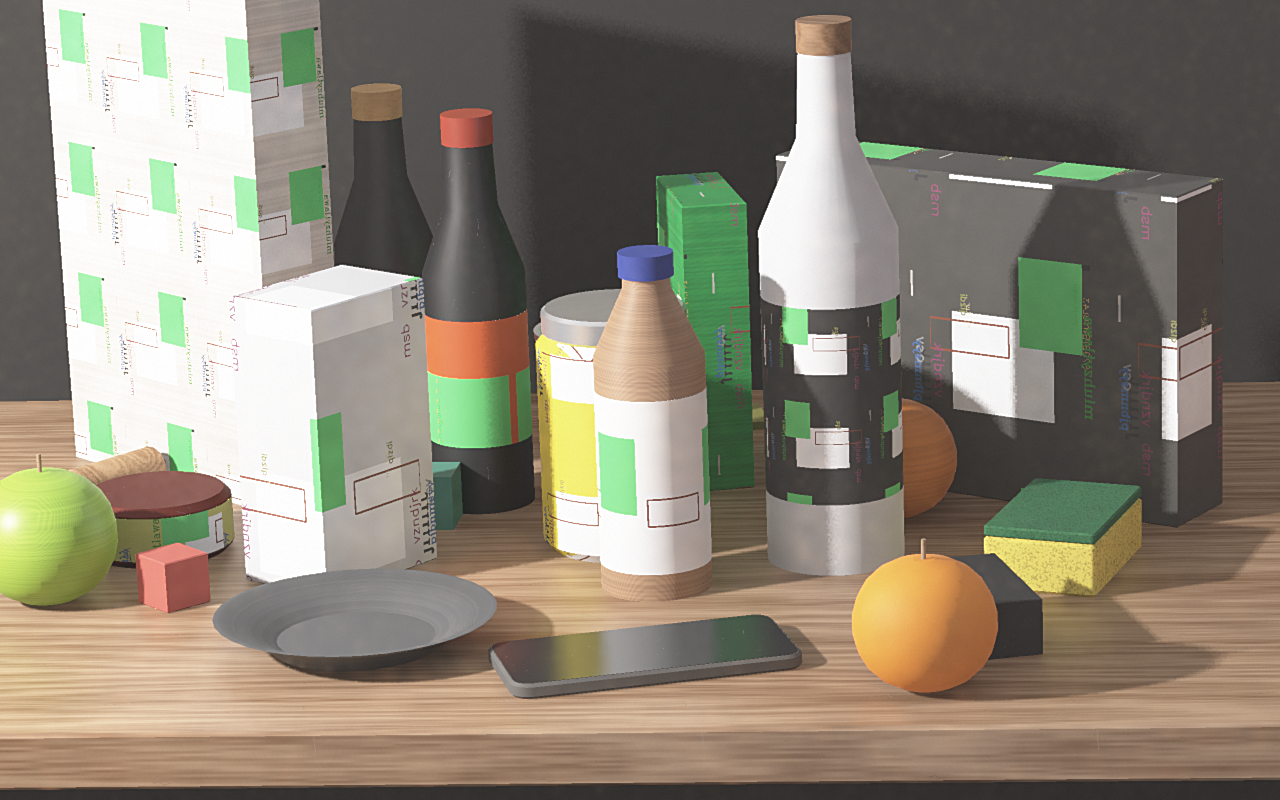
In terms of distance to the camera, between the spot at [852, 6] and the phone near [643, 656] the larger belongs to the spot at [852, 6].
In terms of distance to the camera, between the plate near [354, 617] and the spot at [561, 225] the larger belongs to the spot at [561, 225].
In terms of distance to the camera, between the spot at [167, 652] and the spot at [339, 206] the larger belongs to the spot at [339, 206].
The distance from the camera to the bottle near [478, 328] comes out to 235 cm.
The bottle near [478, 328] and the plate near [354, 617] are 24 cm apart.
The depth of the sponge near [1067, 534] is 218 cm.
